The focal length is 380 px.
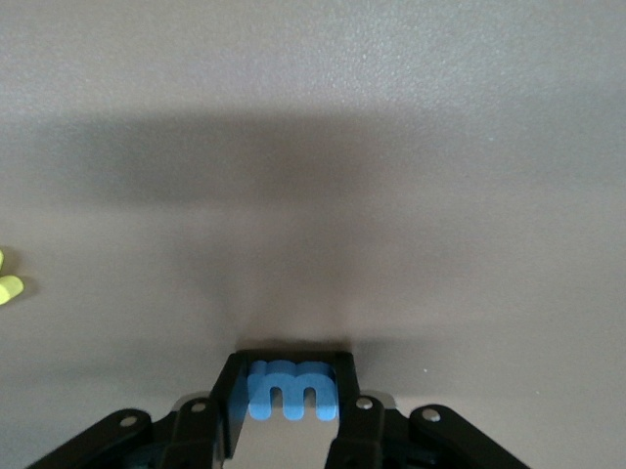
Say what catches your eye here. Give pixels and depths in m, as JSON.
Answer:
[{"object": "blue letter", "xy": [290, 388], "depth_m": 0.149}]

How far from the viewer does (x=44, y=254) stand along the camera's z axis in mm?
143

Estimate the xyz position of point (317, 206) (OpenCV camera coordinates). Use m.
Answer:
(0.001, -0.010, 0.135)

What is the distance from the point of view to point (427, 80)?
0.121 meters

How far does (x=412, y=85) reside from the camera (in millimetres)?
122

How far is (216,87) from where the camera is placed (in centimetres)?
12.4

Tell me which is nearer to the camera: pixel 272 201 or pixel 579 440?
pixel 272 201

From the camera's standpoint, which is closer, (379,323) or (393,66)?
(393,66)

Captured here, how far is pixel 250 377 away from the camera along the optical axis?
0.149 meters

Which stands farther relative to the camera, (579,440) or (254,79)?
(579,440)

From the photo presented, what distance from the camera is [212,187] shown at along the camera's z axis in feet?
0.438

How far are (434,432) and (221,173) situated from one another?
0.103m

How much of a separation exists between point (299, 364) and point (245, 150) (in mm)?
87

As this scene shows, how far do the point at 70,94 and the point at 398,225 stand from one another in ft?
0.394

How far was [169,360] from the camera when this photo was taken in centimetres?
15.6

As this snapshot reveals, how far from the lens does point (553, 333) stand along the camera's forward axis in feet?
0.486

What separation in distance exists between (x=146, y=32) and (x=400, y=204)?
101mm

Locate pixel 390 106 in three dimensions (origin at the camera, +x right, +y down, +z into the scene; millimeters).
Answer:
(25, -43, 124)
